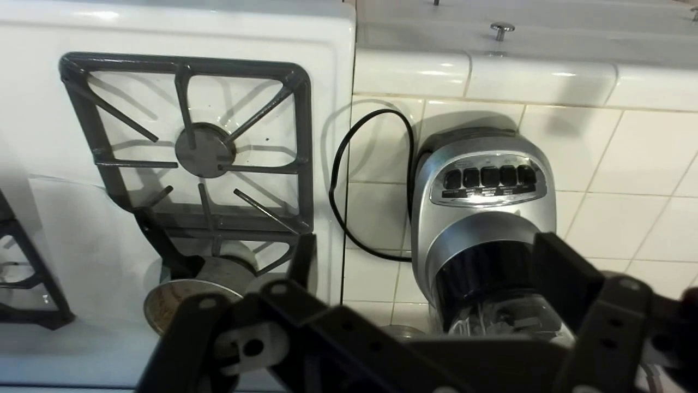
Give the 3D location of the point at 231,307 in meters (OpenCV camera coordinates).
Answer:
(-0.033, 0.029, 0.108)

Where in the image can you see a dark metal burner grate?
(304, 125)

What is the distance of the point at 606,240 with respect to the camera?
55.3cm

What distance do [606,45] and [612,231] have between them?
9.55 inches

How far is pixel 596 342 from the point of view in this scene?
0.280 ft

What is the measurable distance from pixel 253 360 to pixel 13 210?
618 mm

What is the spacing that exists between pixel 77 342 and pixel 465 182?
28.77 inches

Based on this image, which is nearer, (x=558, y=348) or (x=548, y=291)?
(x=558, y=348)

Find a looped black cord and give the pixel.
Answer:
[331, 194]

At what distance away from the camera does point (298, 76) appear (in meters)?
0.422

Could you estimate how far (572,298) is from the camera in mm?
131

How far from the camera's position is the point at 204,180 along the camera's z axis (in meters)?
0.540

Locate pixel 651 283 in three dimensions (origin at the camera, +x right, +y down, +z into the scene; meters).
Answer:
(0.448, 0.125, 0.598)

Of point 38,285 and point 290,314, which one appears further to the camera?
point 38,285

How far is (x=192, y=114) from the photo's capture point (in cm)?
48.5

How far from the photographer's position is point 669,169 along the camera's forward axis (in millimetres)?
485

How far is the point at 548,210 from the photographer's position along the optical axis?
0.407 m

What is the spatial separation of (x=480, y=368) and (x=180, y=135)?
1.528ft

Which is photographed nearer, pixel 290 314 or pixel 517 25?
pixel 290 314
